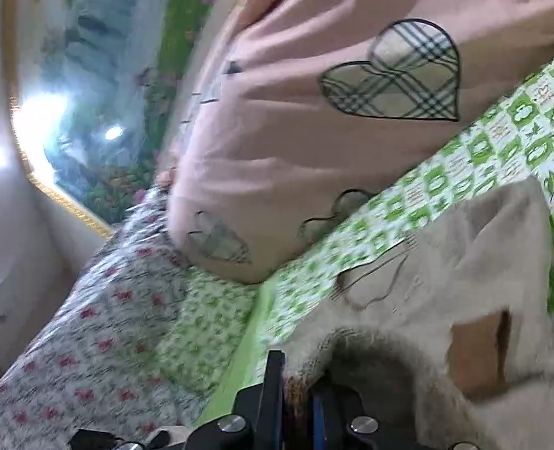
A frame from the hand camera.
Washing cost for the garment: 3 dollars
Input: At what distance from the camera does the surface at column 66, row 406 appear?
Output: The depth is 61.1 cm.
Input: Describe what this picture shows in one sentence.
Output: A tilted view from a gripper camera shows a beige garment and a pink cushion on green and white patterned fabric, with floral fabric off to the left.
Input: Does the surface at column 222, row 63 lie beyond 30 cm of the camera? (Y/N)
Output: Y
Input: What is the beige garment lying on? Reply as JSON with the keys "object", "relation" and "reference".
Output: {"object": "beige garment", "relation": "on", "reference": "green and white patterned fabric"}
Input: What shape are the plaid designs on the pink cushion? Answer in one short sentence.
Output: The plaid designs are heart-shaped.
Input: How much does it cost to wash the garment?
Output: 3 dollars
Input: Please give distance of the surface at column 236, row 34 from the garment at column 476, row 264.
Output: Looks like 57.1 cm.
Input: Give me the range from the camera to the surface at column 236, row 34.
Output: 57.0 cm.
